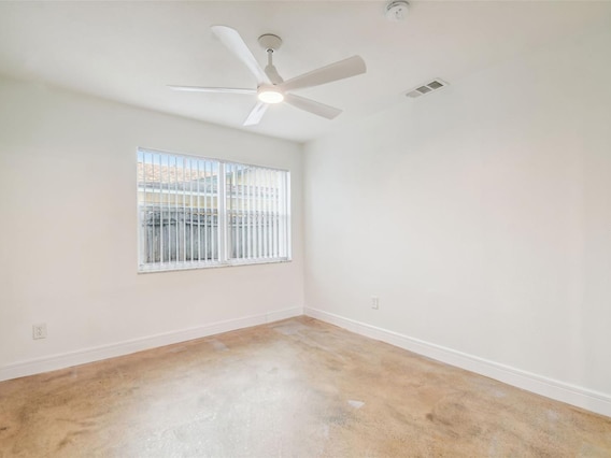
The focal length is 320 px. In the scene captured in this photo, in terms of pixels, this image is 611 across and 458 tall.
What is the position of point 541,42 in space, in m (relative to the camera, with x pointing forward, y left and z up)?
(2.18, -1.63, 1.29)

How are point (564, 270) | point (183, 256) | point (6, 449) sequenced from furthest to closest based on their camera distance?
point (183, 256)
point (564, 270)
point (6, 449)

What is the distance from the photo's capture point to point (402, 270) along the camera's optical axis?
325cm

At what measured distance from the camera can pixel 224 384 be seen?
97.2 inches

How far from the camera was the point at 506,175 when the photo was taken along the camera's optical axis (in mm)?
2477

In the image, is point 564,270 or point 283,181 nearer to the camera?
point 564,270

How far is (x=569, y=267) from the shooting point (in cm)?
217

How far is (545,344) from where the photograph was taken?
7.48ft

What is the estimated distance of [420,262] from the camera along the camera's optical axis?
10.1ft

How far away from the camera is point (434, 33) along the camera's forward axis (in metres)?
2.07

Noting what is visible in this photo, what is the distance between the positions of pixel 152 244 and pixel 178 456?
218 centimetres

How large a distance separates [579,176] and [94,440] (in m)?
3.45

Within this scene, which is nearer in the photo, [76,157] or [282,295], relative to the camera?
[76,157]

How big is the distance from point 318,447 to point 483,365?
5.37ft

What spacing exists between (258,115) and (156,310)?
2.25 m

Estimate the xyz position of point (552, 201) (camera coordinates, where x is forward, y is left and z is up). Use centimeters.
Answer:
(224, -175, 19)

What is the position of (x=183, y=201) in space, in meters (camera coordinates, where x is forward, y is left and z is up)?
(3.53, 1.35, 0.30)

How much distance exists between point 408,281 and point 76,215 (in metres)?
3.20

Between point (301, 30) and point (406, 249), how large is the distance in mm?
2172

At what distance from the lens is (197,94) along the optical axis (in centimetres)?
292

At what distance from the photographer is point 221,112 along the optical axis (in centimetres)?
336

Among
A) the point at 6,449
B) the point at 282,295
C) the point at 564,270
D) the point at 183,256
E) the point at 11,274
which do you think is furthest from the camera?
the point at 282,295

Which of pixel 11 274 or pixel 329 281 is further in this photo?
pixel 329 281
